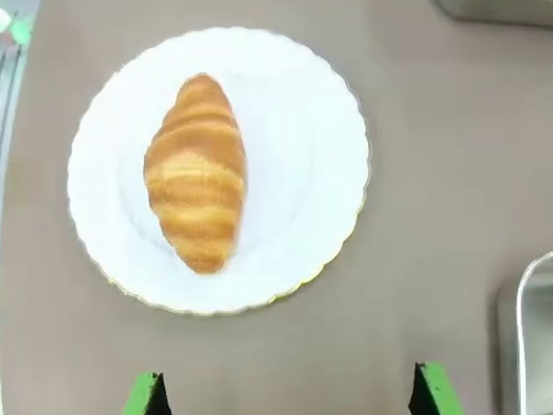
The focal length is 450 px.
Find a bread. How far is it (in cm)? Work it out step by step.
Pixel: (195, 159)
Endpoints: (144, 173), (244, 173)
Size in the image = 244 − 144 = 100 px
Real size ≈ 6.6 cm
Distance from the camera = focal length × real size / size in the image = 450 × 6.6 / 100 = 29.7 cm
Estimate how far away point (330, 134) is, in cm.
30.6
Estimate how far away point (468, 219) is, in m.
0.293
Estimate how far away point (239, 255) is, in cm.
30.0
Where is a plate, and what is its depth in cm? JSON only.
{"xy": [296, 110], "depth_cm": 31.6}
